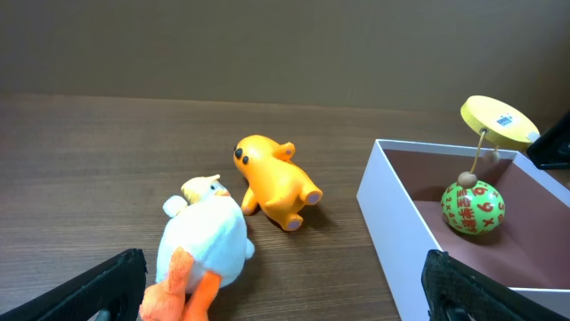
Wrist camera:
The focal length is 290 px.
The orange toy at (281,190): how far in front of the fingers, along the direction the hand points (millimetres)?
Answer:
Roughly 190 millimeters.
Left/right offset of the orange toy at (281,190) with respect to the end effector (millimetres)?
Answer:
Left by 4 millimeters.
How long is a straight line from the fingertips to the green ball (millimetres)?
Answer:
Roughly 311 millimeters.
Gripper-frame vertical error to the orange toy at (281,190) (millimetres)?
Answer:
Down by 90 millimeters.
